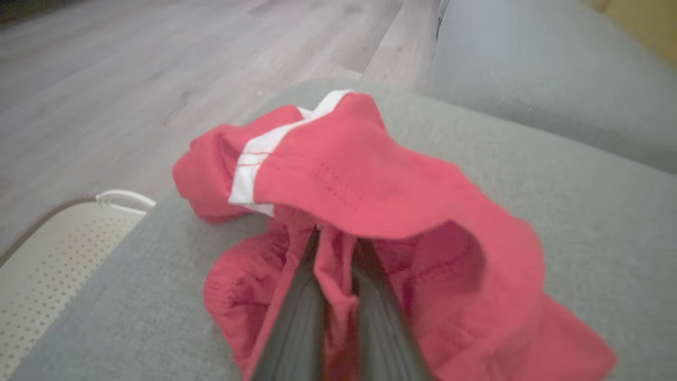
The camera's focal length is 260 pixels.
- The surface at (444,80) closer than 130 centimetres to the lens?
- Yes.
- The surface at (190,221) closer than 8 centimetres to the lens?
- No.
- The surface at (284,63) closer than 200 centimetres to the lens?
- Yes.
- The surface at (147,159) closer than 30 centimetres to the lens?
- No.
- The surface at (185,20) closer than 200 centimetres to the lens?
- Yes.
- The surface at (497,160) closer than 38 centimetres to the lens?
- Yes.
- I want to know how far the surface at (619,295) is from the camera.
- 14.6 centimetres or so.
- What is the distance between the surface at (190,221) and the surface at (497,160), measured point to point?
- 24.3 centimetres or so.
